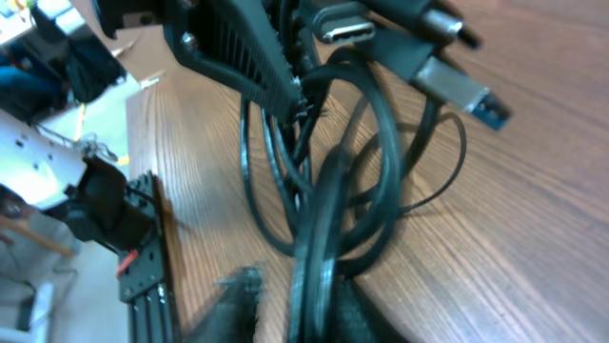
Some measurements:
Tell me the distance between the spot at pixel (x=132, y=102) and the spot at pixel (x=59, y=235). Answer in a sentence. -> The real-world distance between the spot at pixel (x=132, y=102) and the spot at pixel (x=59, y=235) is approximately 152.7 centimetres.
How far is it from the spot at pixel (x=444, y=302) over to the spot at pixel (x=461, y=136)? Answer in a sentence. -> The spot at pixel (x=444, y=302) and the spot at pixel (x=461, y=136) sit about 22.7 centimetres from each other.
nearer the camera? the spot at pixel (x=270, y=52) or the spot at pixel (x=122, y=264)
Answer in a sentence. -> Out of the spot at pixel (x=270, y=52) and the spot at pixel (x=122, y=264), closest to the camera is the spot at pixel (x=270, y=52).
Which is farther from the spot the photo was taken from, the spot at pixel (x=444, y=302) or the spot at pixel (x=132, y=102)? Answer in a sentence. -> From the camera's viewpoint, the farther of the spot at pixel (x=444, y=302) and the spot at pixel (x=132, y=102) is the spot at pixel (x=132, y=102).
Judging from the image, how far is the spot at pixel (x=136, y=217) from the spot at pixel (x=122, y=264)? Reply in plain English. -> Straight-line distance, the spot at pixel (x=136, y=217) to the spot at pixel (x=122, y=264): 7.3 centimetres.
Depth to the spot at pixel (x=136, y=217), please. Answer in a sentence. -> The camera is separated from the spot at pixel (x=136, y=217) by 44.8 centimetres.
What's the distance from my viewpoint to the spot at pixel (x=461, y=136)? Answer in a sentence. -> The camera sees the spot at pixel (x=461, y=136) at a depth of 42.7 centimetres.
So how far away from us is the spot at pixel (x=59, y=235) in this picture? Answer in a sentence. -> The depth of the spot at pixel (x=59, y=235) is 183.9 centimetres.
